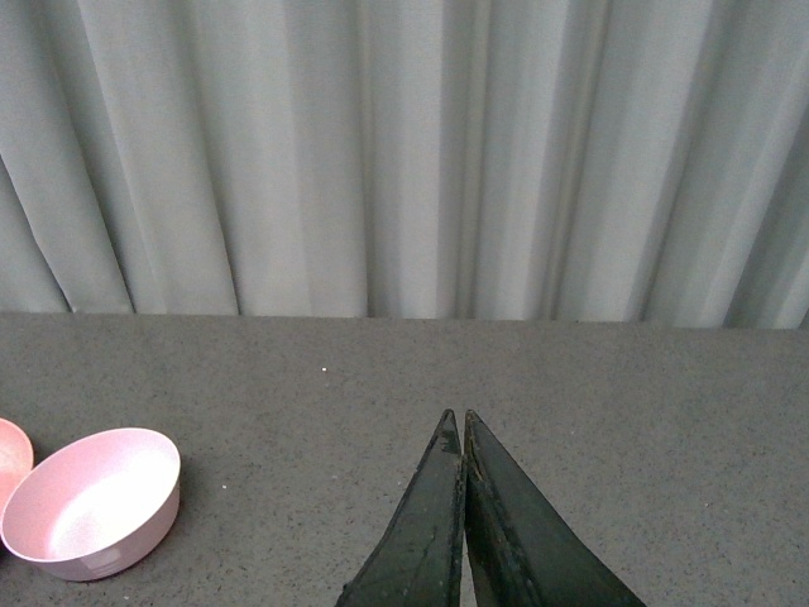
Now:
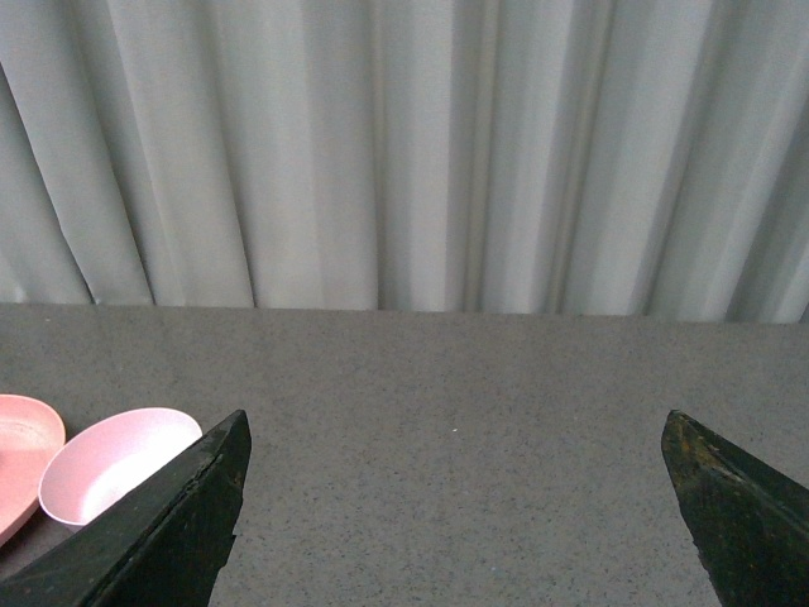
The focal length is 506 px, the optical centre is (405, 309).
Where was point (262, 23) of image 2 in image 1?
[241, 18]
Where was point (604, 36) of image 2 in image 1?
[601, 32]
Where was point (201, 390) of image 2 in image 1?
[181, 405]
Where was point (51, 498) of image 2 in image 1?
[14, 532]
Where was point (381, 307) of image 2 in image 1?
[370, 314]
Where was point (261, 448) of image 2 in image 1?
[243, 468]
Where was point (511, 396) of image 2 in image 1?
[505, 409]
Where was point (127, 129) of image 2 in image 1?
[101, 130]
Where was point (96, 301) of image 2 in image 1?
[73, 309]
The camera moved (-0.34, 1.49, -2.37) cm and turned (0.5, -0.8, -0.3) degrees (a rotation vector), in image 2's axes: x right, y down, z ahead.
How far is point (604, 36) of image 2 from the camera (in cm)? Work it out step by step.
Match in image 1: (601, 32)
Lens distortion: small
Without the rotation = (601, 32) rotated by (-0.5, 0.8, 0.3) degrees = (610, 37)
Shift in x = 610 − 604 = 6 px, too small to triangulate
Depth by eye ≈ 56.3 cm
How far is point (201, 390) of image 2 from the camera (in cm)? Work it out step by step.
Match in image 1: (181, 405)
Lens distortion: small
Without the rotation = (181, 405) rotated by (-0.5, 0.8, 0.3) degrees = (189, 408)
Shift in y = 408 − 390 = 18 px
Pixels from centre = 408 − 309 = 99 px
Depth = (focal length × move down − pixels from centre × move ahead) ÷ shift = (506 × 1.49 − 99 × (-2.37)) ÷ 18 = (753.94 − (-234.63)) ÷ 18 = 988.57 ÷ 18 = 54.9 cm
